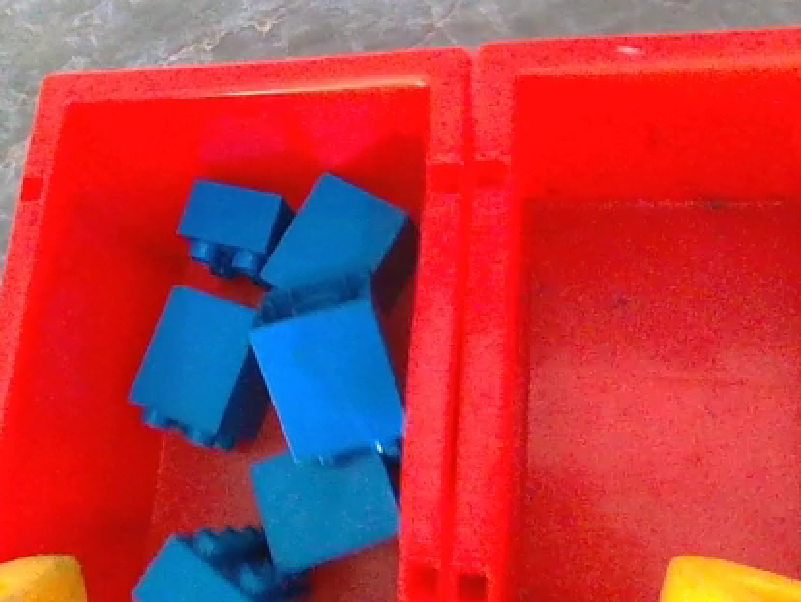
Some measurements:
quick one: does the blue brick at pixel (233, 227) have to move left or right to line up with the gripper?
right
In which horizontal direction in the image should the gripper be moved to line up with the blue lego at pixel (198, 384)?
left
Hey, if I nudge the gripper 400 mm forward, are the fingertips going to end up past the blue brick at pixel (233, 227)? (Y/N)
Y
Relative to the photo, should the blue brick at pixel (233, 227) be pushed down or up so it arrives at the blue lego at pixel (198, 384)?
down
